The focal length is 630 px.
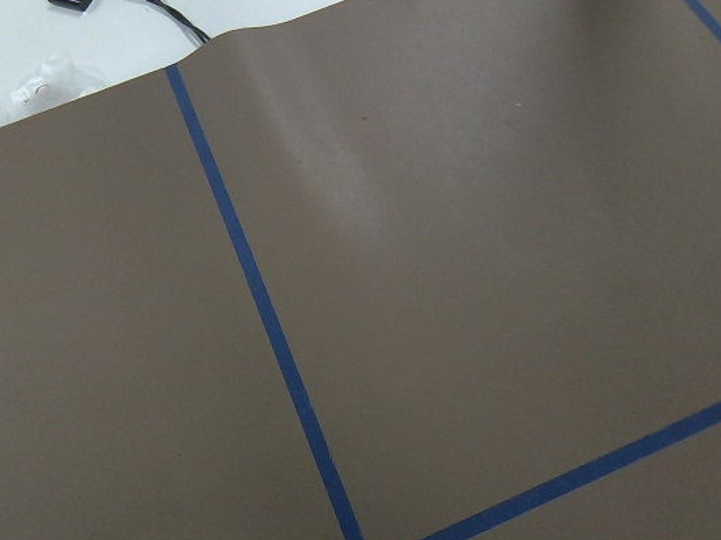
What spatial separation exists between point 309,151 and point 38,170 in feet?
0.68

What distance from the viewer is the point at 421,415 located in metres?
0.39

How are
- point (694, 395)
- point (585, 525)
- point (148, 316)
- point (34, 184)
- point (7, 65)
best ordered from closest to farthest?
point (585, 525) < point (694, 395) < point (148, 316) < point (34, 184) < point (7, 65)

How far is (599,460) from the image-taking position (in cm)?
37.0

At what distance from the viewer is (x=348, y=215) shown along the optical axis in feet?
1.46

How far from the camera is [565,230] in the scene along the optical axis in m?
0.43

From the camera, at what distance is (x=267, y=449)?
0.38 metres

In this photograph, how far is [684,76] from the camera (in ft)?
1.56

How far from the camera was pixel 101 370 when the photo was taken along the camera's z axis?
408mm

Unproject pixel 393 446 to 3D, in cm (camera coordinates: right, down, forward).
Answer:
(2.0, 10.7, 37.9)

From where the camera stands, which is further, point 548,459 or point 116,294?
point 116,294

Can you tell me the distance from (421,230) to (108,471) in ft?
0.83

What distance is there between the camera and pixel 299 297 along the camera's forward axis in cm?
42.1

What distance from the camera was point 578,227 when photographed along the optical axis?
1.411 feet

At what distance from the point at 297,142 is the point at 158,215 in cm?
11.5

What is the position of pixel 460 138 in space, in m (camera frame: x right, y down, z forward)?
(0.073, -0.096, 0.464)

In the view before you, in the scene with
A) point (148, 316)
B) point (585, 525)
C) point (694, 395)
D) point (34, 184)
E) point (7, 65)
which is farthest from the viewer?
point (7, 65)

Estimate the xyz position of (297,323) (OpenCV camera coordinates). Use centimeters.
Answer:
(-4.2, 3.5, 41.4)

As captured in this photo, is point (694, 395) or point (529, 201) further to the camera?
point (529, 201)

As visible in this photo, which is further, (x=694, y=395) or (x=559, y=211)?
(x=559, y=211)

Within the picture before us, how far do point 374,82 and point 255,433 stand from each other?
276 millimetres

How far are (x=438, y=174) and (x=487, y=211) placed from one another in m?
0.04

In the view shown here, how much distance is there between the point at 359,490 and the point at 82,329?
213 millimetres
